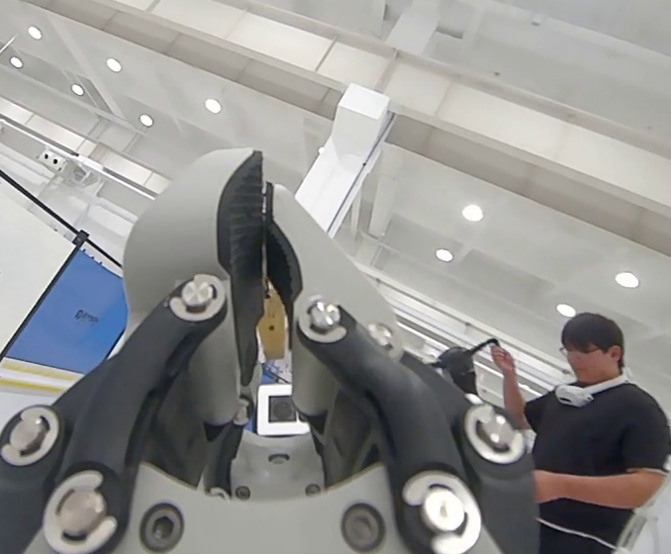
1. Which one is more distant from the lens: pixel [16, 530] or pixel [461, 52]?
pixel [461, 52]
2. Checking: how far is pixel [439, 52] from my camera right now, in meters? Round it. Just the number.
4.6
3. Estimate how far from the lens pixel [487, 89] is. Give it in meters. Round it. Just the number.
4.7
